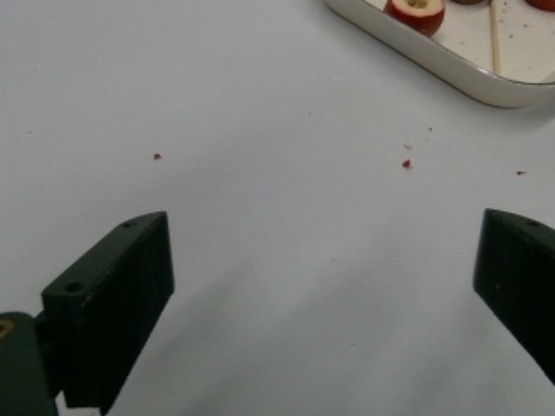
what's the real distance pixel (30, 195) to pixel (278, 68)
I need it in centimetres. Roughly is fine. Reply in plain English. The real-world distance between pixel (30, 195) and pixel (278, 68) is approximately 12 cm.
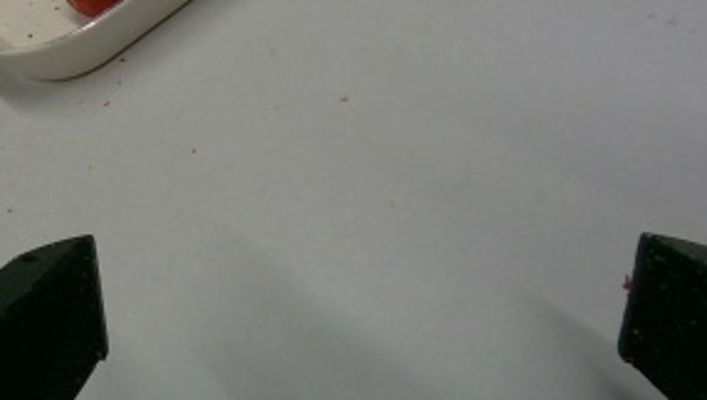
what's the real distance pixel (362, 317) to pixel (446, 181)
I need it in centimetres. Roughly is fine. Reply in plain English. The real-world distance between pixel (362, 317) and pixel (446, 181) is approximately 4 cm.
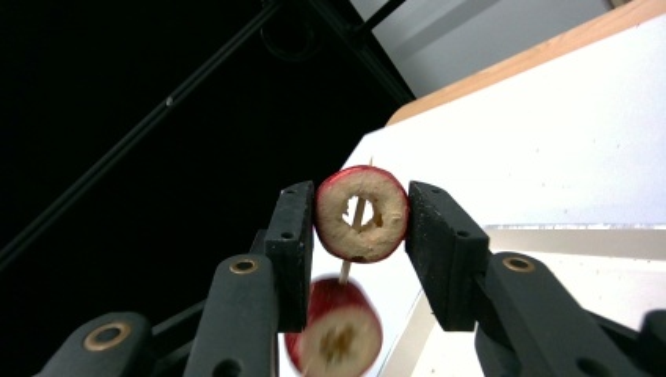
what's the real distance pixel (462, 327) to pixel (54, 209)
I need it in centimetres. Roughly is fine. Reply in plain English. The real-world distance between pixel (462, 327) and pixel (54, 209) is approximately 118 cm.
